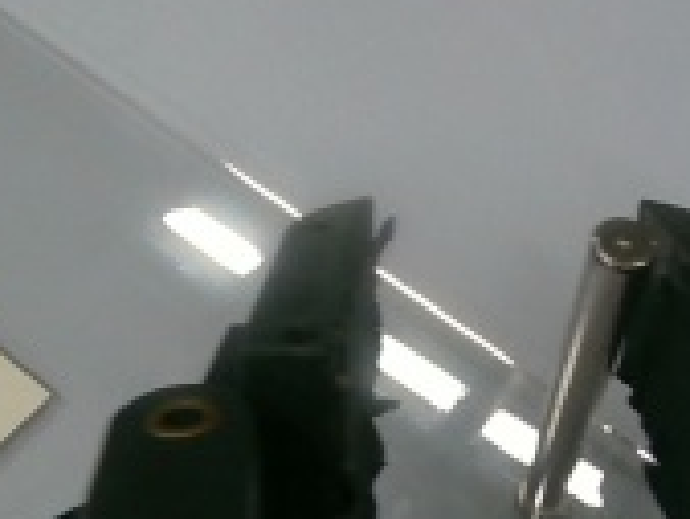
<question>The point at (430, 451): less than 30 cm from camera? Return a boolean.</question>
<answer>true</answer>
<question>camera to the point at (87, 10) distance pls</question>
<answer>approx. 21.7 cm</answer>
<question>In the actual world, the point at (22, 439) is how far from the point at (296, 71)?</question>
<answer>approx. 9.5 cm</answer>
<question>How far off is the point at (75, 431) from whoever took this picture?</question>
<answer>approx. 15.3 cm</answer>
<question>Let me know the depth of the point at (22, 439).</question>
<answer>approx. 15.3 cm</answer>
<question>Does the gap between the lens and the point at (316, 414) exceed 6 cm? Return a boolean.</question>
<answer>true</answer>
